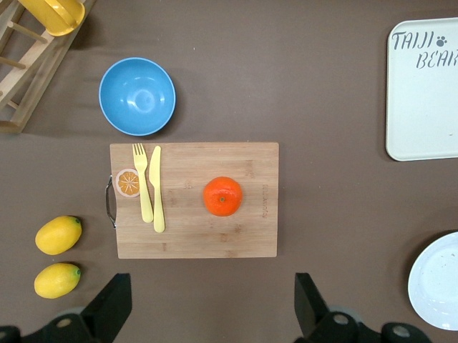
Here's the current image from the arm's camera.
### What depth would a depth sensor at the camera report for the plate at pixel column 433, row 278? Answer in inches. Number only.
23.4

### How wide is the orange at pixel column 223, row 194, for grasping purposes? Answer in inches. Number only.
2.8

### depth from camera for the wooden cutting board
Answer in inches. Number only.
22.3

